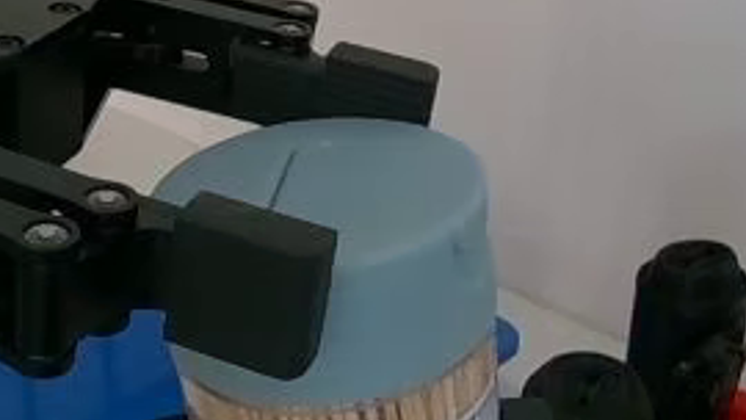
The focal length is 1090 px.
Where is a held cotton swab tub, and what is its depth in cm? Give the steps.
Position in the image: (349, 413)
Edges: (187, 413), (498, 384)
Span in the image = sqrt((498 - 187)**2 + (413 - 384)**2) = 312 px
Physical span ~ 4.2 cm
Distance = focal length * physical span / span in the image = 1090 * 4.2 / 312 = 14.7 cm
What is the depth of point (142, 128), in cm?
87.7
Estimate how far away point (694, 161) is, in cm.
55.5
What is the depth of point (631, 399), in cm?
30.7
